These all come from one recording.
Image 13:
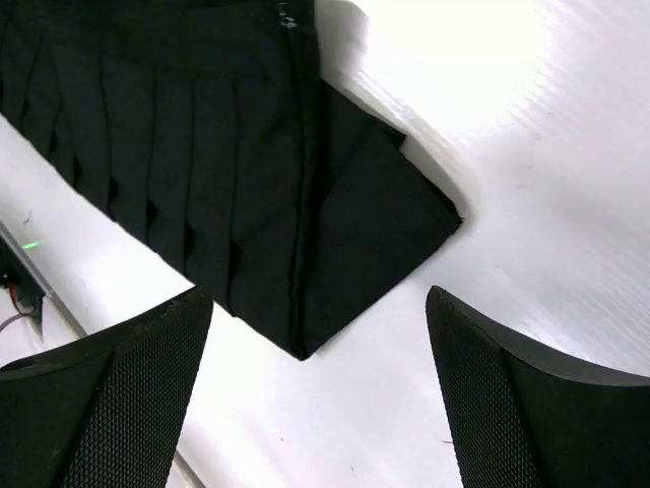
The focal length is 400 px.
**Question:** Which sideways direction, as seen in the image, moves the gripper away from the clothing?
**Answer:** right

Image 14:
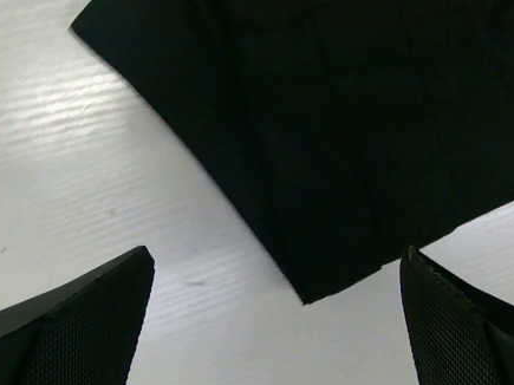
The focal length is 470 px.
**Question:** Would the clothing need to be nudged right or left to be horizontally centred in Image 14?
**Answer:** left

